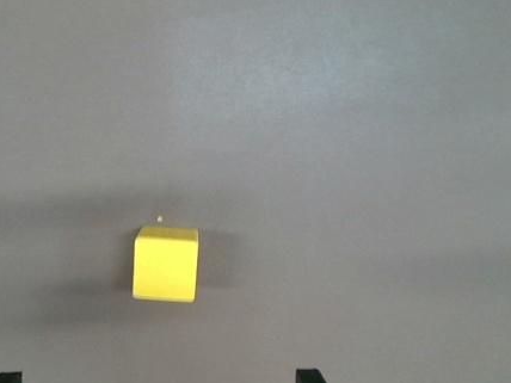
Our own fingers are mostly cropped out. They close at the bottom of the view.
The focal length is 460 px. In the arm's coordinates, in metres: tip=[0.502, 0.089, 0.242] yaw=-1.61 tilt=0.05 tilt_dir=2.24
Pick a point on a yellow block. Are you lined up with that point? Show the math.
Yellow block: at (165, 249)
Going straight down, the gripper lands at: (183, 252)
Offset right in the picture ≈ -0.013 m
Offset up in the picture ≈ 0.002 m
Picture right, in the arm's axes = (cos(yaw), sin(yaw)) = (cos(-1.61), sin(-1.61)) = (-0.039, -0.999)
Picture up, in the arm's axes = (-sin(yaw), cos(yaw)) = (0.999, -0.039)
Move = offset right × picture right + offset up × picture up = -0.013 × (-0.039, -0.999) + 0.002 × (0.999, -0.039) = (0.003, 0.013) m
Goal = tip + move = (0.502, 0.089) + (0.003, 0.013) = (0.505, 0.102) m
Distance to move = √(0.003² + 0.013²) = 0.013 m
Lined up (within 0.02 m)? 0.013 < 0.02, so yes
